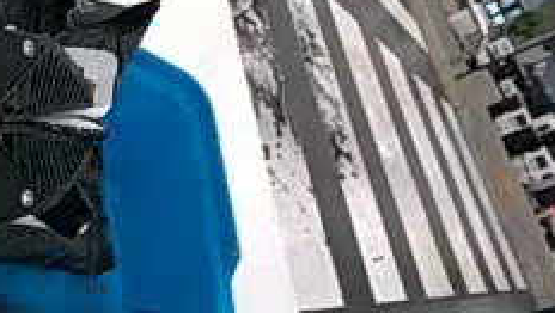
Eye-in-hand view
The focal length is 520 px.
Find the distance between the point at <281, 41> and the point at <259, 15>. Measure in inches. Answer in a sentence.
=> The direct distance between the point at <281, 41> and the point at <259, 15> works out to 7.1 in.
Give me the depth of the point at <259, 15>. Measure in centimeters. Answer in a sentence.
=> Looking through the camera, the point at <259, 15> is about 259.4 cm away.
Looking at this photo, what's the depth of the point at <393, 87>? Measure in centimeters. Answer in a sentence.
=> The range from the camera to the point at <393, 87> is 416.5 cm.
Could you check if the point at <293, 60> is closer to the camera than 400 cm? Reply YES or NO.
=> YES
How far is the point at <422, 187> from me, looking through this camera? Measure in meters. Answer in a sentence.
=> Seen from the camera, the point at <422, 187> lies at a depth of 3.718 m.
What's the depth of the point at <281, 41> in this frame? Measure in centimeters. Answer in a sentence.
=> The point at <281, 41> is at a depth of 267.8 cm.
